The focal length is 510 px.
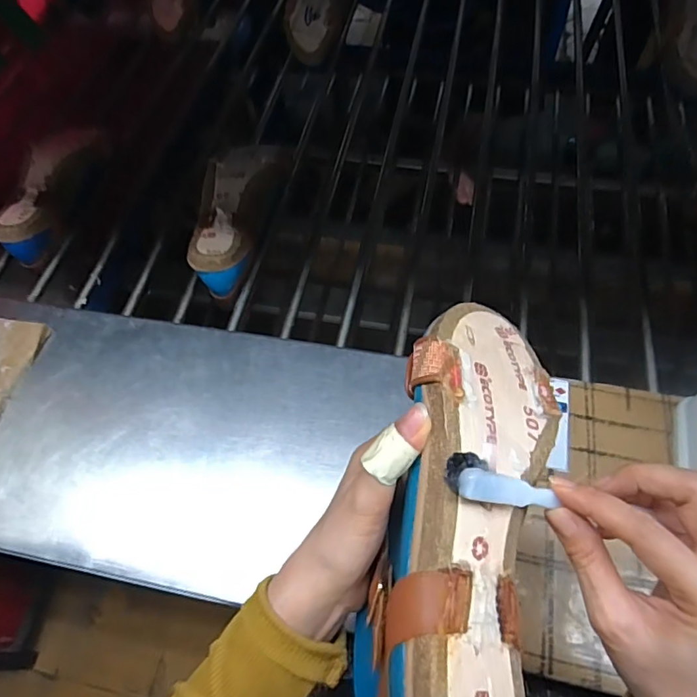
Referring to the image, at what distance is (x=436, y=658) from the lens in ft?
0.715

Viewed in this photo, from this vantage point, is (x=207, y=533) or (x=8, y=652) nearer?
(x=207, y=533)

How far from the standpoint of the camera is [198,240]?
56.9 cm

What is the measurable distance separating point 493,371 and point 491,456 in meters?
0.054

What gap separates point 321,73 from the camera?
33.05 inches

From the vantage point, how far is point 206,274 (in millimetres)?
572

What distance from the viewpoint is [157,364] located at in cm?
51.2

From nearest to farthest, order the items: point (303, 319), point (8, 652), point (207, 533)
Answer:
point (207, 533)
point (303, 319)
point (8, 652)

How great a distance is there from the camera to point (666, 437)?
440 millimetres

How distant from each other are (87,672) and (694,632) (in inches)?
49.67

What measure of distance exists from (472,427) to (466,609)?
0.266 ft

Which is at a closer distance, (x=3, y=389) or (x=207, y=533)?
(x=207, y=533)

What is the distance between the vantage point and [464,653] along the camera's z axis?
224 millimetres

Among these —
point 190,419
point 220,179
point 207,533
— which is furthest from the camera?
point 220,179

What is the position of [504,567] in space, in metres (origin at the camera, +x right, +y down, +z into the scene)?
(0.075, 0.105, 0.249)

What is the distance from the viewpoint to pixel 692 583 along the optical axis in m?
0.220

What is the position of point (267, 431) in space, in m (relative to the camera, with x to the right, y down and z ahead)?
(-0.073, 0.074, 0.468)

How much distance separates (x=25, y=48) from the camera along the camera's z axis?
0.865 meters

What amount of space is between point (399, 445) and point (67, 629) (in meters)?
1.212

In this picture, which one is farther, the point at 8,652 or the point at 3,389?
the point at 8,652

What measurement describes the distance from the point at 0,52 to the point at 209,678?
3.271 ft

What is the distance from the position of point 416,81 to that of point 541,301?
68.3cm

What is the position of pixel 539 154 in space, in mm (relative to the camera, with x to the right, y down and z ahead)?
(460, -467, 1212)
